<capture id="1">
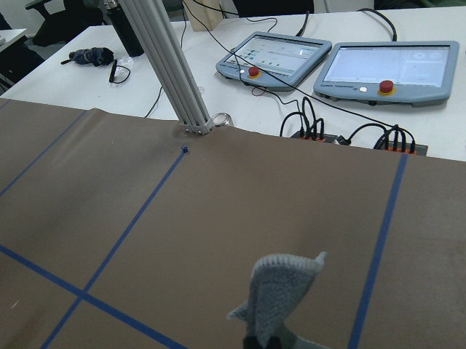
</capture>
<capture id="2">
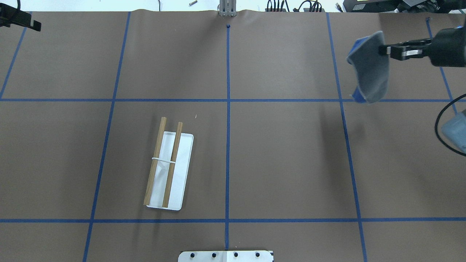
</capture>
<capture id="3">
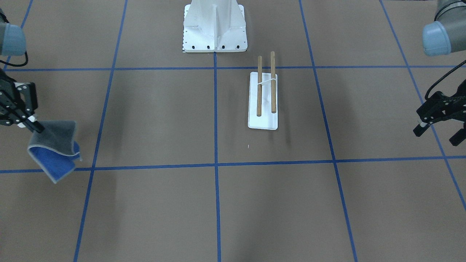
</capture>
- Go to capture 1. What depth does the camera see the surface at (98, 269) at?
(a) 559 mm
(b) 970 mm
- (a) 559 mm
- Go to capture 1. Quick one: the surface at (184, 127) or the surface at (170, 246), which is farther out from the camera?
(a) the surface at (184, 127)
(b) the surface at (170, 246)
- (a) the surface at (184, 127)
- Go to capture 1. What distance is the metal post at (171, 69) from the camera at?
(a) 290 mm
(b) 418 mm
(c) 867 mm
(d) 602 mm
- (d) 602 mm
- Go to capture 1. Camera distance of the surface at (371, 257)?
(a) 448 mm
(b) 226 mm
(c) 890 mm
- (a) 448 mm
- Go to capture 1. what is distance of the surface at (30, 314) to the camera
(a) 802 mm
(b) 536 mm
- (b) 536 mm
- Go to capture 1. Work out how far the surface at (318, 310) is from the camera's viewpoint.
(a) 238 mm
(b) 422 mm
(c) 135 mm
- (b) 422 mm
